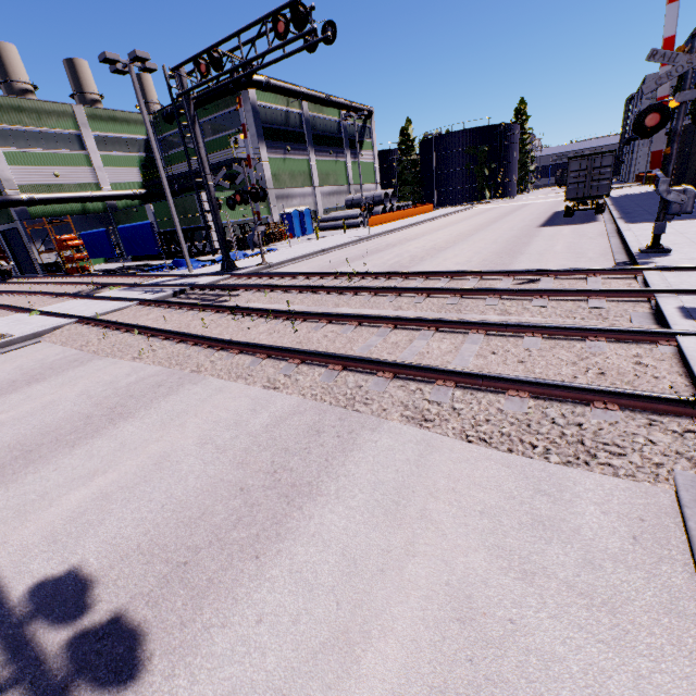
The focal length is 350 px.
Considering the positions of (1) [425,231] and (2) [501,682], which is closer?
(2) [501,682]

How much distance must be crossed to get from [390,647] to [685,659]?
1706 millimetres

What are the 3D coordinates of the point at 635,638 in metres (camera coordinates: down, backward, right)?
(1.79, -2.14, 1.77)

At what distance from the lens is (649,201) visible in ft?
79.0

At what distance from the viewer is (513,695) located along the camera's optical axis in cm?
198

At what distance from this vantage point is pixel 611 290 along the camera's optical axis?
287 inches

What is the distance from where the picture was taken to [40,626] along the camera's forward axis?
8.76ft

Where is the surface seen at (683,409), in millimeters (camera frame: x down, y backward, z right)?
(653, -3701, 3568)

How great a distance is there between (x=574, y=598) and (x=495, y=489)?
1016mm

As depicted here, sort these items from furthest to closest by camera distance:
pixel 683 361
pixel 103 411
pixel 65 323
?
pixel 65 323, pixel 103 411, pixel 683 361

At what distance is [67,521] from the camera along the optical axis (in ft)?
12.0

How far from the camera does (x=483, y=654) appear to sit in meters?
2.17

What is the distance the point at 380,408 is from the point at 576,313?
507 cm

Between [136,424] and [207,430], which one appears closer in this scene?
[207,430]

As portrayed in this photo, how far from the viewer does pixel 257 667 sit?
2254 millimetres

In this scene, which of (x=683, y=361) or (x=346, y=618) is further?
(x=683, y=361)

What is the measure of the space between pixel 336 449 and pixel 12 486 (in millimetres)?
4046

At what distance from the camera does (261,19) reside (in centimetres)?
1203

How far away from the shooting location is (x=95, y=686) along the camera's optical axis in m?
2.27

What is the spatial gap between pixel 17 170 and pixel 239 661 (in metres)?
45.3

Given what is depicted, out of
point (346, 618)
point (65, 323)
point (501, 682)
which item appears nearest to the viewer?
point (501, 682)

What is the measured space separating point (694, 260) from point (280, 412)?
36.1 feet

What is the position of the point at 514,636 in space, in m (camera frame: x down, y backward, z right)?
(1.85, -2.23, 1.07)
